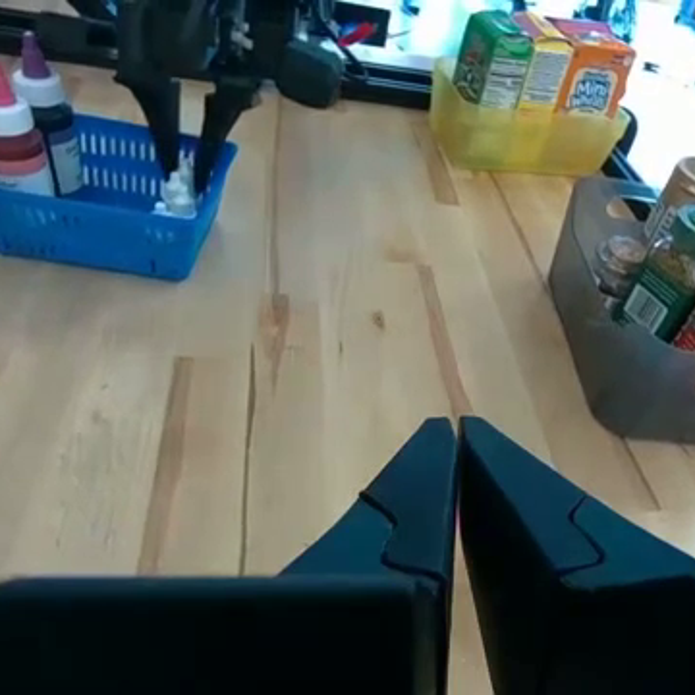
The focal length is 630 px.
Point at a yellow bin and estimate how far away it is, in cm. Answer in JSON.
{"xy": [495, 138], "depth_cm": 61.1}
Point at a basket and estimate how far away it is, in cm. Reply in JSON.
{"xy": [95, 228], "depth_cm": 38.4}
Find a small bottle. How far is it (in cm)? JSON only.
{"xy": [10, 141], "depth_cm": 36.1}
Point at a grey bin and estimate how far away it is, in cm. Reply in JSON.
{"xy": [645, 377], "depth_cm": 36.2}
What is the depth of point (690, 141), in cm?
325.1
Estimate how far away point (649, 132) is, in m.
3.248
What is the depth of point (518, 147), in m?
0.624
